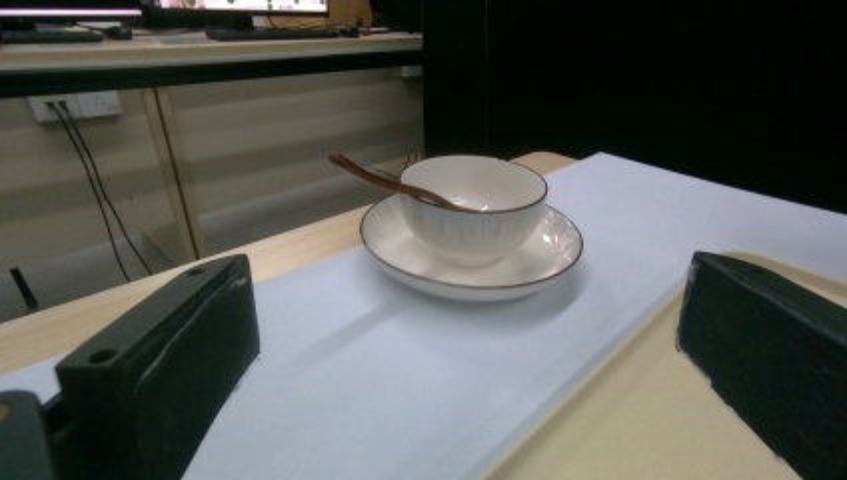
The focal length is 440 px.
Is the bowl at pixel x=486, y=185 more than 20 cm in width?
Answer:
No
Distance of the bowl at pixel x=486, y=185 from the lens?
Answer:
Roughly 382 mm
